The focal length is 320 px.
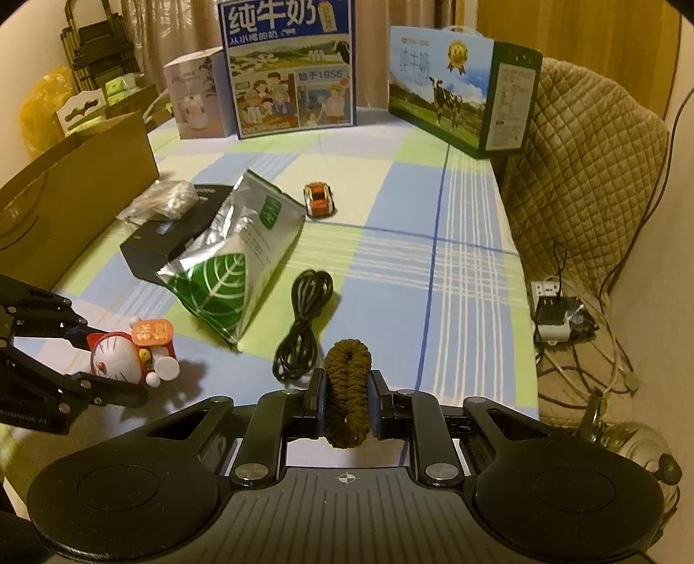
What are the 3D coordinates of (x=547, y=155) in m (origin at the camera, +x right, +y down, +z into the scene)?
(0.411, -0.296, 0.525)

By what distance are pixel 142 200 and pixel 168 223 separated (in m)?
0.056

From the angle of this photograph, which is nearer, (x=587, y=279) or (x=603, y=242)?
(x=603, y=242)

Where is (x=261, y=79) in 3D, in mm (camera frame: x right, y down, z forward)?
(-146, -382, 455)

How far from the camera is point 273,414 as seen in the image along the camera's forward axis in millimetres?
82

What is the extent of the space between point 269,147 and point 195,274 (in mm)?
367

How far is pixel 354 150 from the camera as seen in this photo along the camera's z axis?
475 mm

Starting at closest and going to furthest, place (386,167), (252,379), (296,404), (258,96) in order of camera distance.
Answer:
1. (296,404)
2. (252,379)
3. (386,167)
4. (258,96)

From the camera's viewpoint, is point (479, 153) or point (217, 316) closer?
point (217, 316)

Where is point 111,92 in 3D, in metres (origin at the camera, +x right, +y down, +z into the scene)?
(-1.158, -1.026, 1.032)

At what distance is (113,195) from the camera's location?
0.374 m

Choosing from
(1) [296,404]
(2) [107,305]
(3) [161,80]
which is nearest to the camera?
(1) [296,404]

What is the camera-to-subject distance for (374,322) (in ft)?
0.833

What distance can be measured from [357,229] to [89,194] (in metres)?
0.372

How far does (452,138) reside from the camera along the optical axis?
48.0cm

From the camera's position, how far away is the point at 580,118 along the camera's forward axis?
17.85 inches

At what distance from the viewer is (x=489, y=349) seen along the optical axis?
23.2cm

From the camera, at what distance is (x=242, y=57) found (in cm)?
41.7

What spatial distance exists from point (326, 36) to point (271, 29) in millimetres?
93

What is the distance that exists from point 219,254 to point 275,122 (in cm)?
40.7

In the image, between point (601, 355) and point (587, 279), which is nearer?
point (601, 355)

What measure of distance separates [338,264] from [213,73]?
1.546 feet

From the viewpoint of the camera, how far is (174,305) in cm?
27.1
